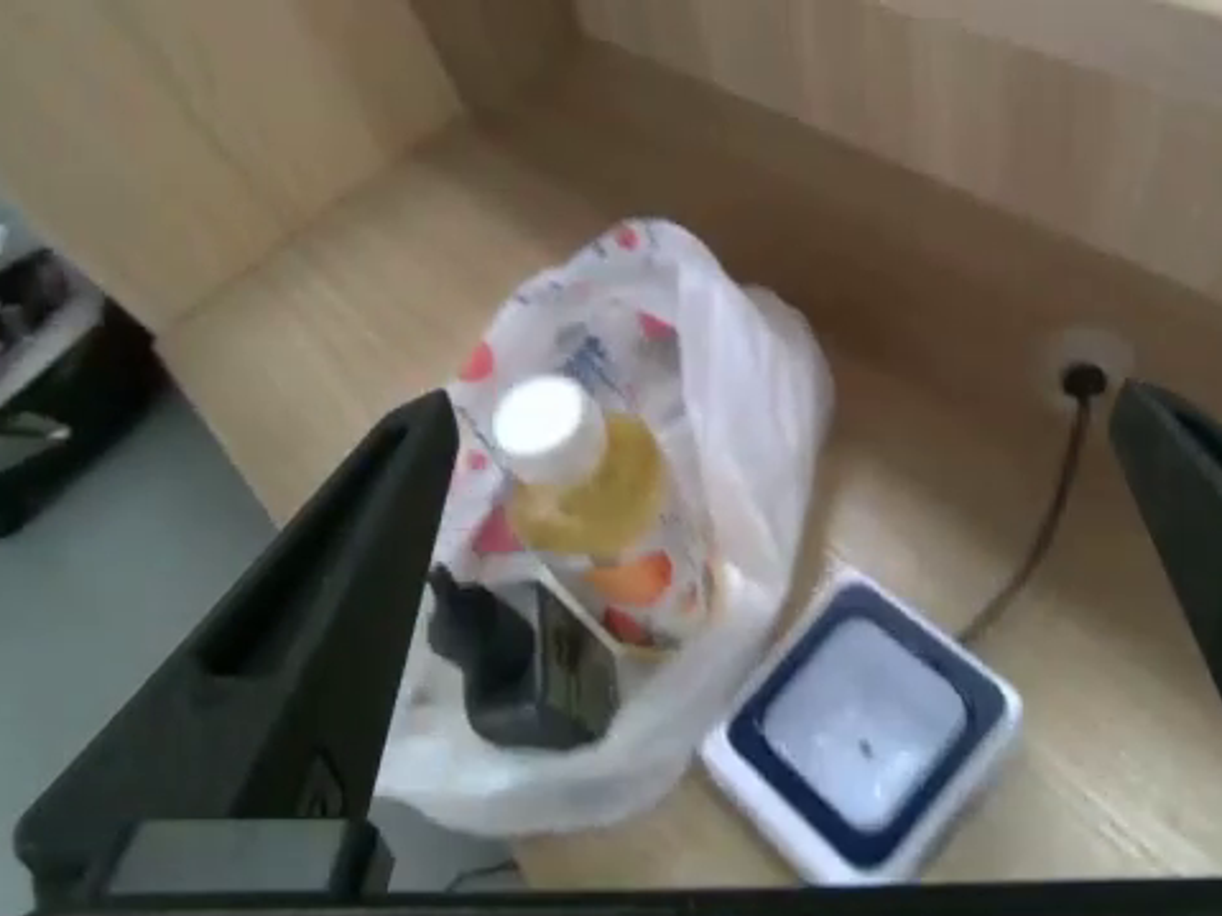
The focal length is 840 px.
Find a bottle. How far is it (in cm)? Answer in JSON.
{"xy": [595, 511], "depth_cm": 31.8}
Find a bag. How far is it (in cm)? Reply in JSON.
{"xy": [743, 399], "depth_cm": 42.1}
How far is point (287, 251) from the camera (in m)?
0.71
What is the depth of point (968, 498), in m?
0.45
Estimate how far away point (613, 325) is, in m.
0.52
